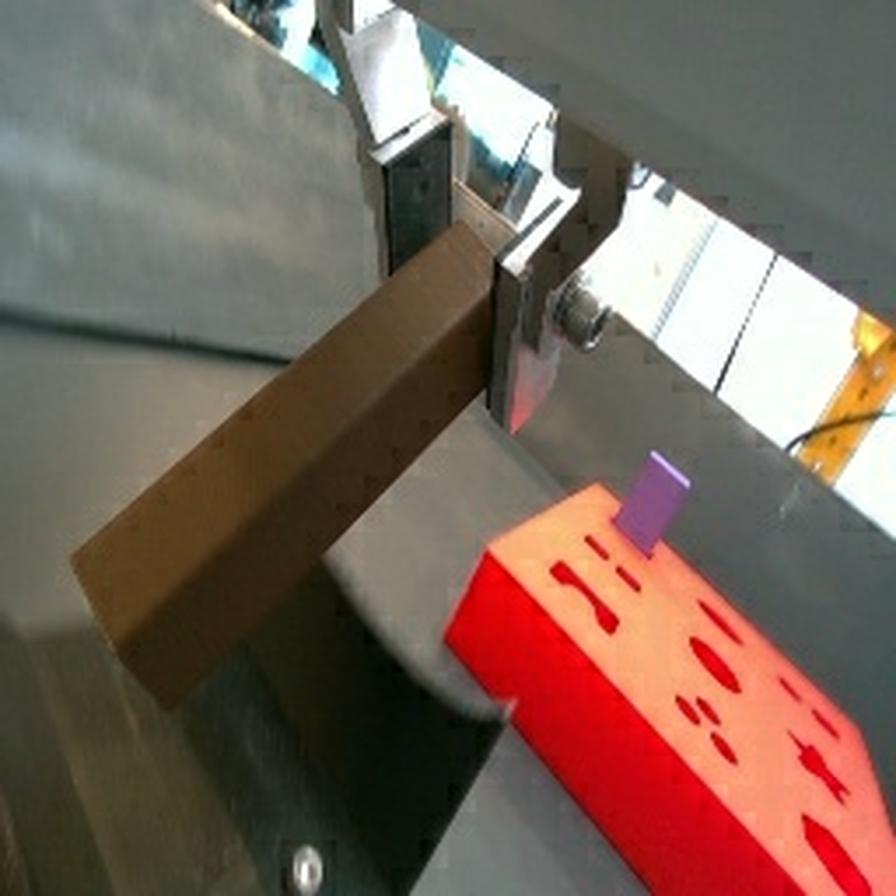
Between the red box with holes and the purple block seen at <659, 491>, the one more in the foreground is the red box with holes.
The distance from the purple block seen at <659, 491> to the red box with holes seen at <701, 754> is 17.5 centimetres.
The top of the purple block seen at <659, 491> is 9.2 centimetres above the table.
